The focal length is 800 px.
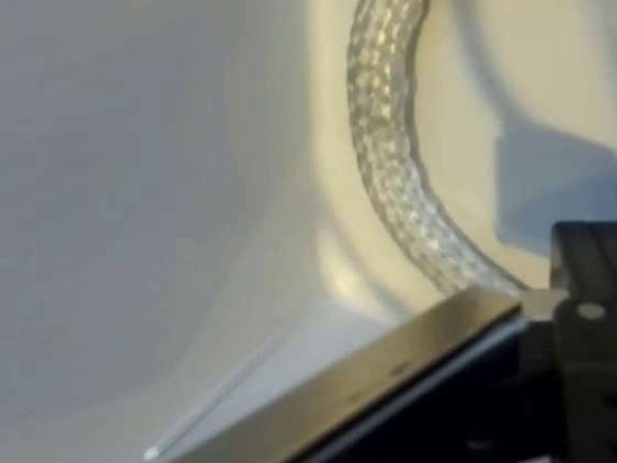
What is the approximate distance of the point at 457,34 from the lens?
0.601ft

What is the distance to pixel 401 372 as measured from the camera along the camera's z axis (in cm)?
10.7

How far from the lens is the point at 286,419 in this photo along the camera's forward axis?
0.101 m

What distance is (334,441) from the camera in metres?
0.097

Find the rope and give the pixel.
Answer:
(386,74)

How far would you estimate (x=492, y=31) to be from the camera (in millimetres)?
179

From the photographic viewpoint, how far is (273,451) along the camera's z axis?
9.5 centimetres

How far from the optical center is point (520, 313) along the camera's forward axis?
0.121 m

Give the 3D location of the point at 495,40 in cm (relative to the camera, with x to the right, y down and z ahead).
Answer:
(4.3, -4.4, 17.9)

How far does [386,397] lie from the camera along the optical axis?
0.337 feet

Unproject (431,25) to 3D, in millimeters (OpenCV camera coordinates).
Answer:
(29, -48, 186)

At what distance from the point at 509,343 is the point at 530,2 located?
0.090 metres
